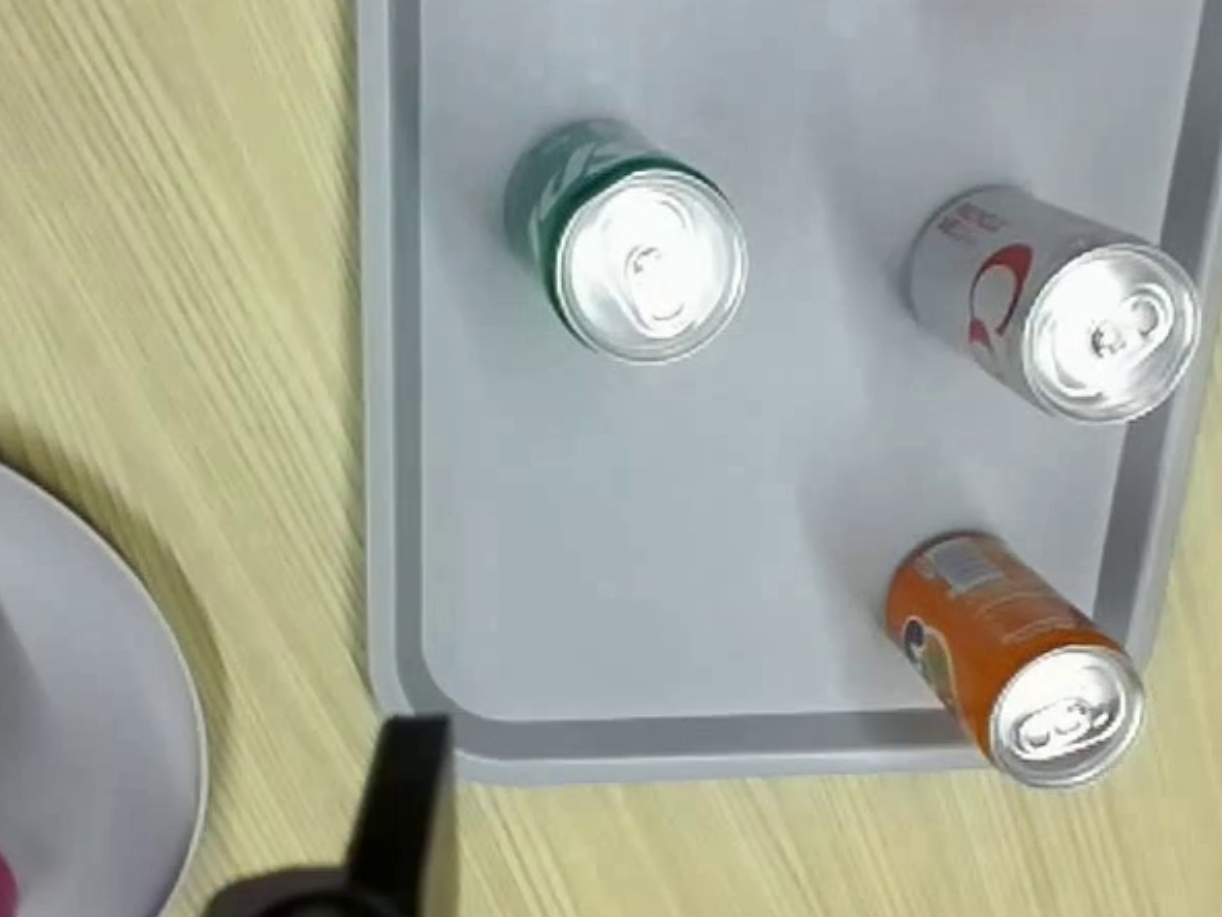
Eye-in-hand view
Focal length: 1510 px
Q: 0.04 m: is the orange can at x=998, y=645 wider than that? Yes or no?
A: Yes
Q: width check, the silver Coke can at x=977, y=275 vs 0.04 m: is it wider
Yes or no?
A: Yes
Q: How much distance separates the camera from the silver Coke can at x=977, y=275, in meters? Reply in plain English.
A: Looking through the camera, the silver Coke can at x=977, y=275 is about 0.474 m away.
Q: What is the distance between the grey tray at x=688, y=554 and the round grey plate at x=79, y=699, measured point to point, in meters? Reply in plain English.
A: The distance separating the grey tray and the round grey plate is roughly 0.231 m.
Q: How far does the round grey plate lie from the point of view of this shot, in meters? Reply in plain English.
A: From where the picture was taken, the round grey plate is about 0.552 m away.
